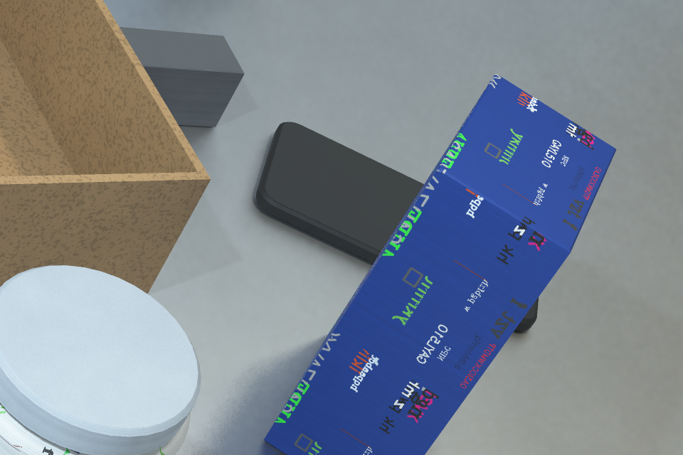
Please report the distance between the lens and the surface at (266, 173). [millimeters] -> 1000
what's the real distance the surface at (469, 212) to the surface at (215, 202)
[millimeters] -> 228
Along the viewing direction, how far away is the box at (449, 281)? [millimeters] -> 796
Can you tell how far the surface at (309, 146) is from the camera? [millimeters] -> 1033
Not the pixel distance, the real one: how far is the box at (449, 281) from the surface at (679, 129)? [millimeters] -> 484
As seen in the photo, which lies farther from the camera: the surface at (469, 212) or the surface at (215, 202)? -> surface at (215, 202)
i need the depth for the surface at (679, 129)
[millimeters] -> 1242
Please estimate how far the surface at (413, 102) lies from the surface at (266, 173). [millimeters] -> 155
